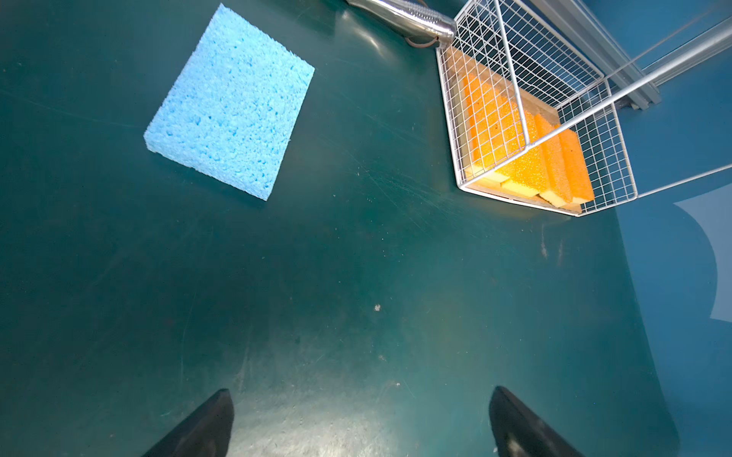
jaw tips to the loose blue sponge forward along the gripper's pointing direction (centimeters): 14.0
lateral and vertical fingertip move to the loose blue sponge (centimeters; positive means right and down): [-8.8, -9.1]
